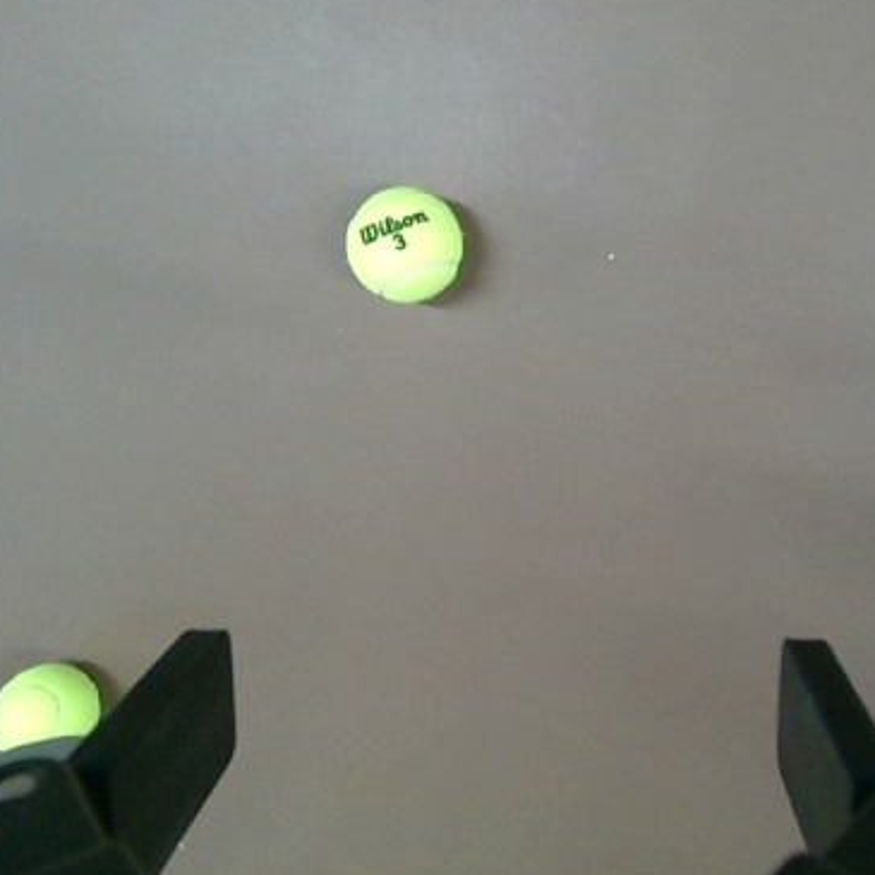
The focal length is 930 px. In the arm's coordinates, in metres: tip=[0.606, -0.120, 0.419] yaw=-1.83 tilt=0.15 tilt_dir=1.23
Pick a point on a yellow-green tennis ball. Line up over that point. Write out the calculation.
Yellow-green tennis ball: at (401, 233)
Spot straight below the gripper: (650, 386)
Offset right in the image ≈ -0.136 m
Offset up in the image ≈ 0.095 m
Image right, in the arm's axes = (cos(yaw), sin(yaw)) = (cos(-1.83), sin(-1.83)) = (-0.256, -0.967)
Image up, in the arm's axes = (-sin(yaw), cos(yaw)) = (0.967, -0.256)
Move = offset right * image right + offset up * image up = -0.136 * (-0.256, -0.967) + 0.095 * (0.967, -0.256) = (0.127, 0.107) m
Goal = tip + move = (0.606, -0.120) + (0.127, 0.107) = (0.733, -0.013) m
Distance to move = sqrt(0.127^2 + 0.107^2) = 0.166 m
Lined up before the move (within 0.02 m)? 0.166 >= 0.02, so no
